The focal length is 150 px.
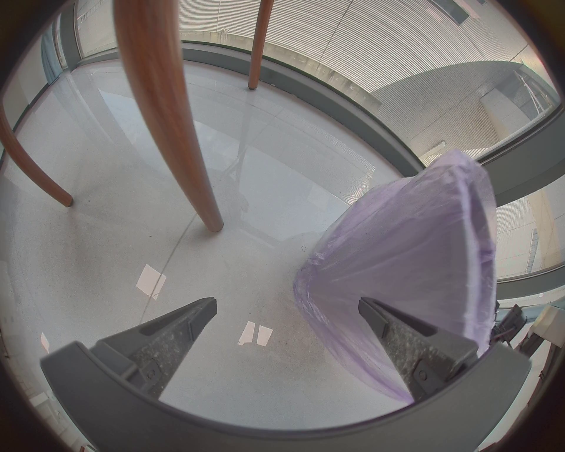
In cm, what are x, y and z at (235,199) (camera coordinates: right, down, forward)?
(-8.4, -4.7, 26.6)

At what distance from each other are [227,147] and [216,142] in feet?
0.09

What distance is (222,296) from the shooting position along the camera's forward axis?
22.3cm

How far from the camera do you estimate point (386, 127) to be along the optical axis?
0.41m

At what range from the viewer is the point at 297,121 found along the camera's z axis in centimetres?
35.9

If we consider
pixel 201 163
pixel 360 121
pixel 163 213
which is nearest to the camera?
pixel 201 163

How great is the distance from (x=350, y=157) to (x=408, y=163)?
24.0 centimetres

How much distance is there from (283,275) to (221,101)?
44.3cm

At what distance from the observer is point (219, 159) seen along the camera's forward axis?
0.28 m

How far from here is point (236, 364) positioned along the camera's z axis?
198 millimetres

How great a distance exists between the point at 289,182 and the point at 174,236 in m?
0.23

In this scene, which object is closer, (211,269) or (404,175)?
(211,269)

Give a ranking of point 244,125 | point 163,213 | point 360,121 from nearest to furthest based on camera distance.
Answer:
point 163,213 → point 244,125 → point 360,121

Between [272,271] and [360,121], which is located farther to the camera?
[360,121]

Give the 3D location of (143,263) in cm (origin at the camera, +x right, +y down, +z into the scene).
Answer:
(-23.0, 6.1, 19.5)

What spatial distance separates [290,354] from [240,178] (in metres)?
0.34

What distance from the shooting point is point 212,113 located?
29.7 cm

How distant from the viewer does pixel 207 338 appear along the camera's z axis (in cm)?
19.8

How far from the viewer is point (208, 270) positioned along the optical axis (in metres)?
0.23

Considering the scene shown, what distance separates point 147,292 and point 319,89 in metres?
0.64

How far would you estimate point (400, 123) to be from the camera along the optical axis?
376 millimetres

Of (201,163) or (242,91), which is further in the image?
(242,91)

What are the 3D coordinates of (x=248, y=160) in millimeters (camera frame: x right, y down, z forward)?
(-69, -134, 292)
